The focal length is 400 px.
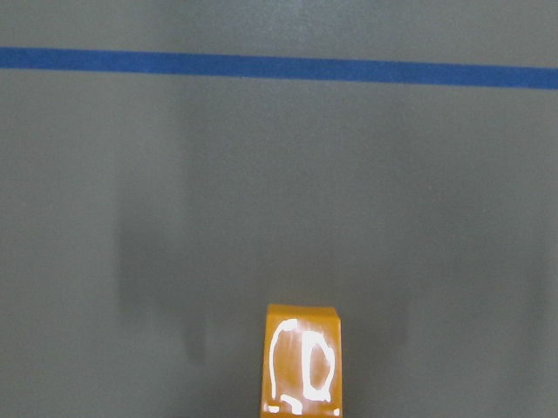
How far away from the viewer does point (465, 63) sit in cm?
18.9

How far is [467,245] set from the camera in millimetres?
189

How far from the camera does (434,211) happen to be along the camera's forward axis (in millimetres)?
189

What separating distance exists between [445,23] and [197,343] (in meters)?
0.190

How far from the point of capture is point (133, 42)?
18.9cm

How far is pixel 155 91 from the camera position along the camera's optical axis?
0.620 feet

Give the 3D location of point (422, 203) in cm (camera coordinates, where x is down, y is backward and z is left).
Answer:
(-0.2, -18.9, -6.7)

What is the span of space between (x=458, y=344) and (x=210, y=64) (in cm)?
17.6

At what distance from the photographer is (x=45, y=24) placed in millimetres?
189

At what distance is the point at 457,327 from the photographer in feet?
0.620

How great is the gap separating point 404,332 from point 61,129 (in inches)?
7.36

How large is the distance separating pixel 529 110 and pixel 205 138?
0.501ft

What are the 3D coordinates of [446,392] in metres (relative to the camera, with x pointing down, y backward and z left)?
(0.087, -0.189, -0.078)

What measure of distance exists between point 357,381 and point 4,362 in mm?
166

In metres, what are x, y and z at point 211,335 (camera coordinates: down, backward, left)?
(0.060, -0.189, 0.032)

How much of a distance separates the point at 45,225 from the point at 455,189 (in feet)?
0.633

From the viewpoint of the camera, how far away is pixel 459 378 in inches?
7.44

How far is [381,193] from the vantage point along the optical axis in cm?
18.9
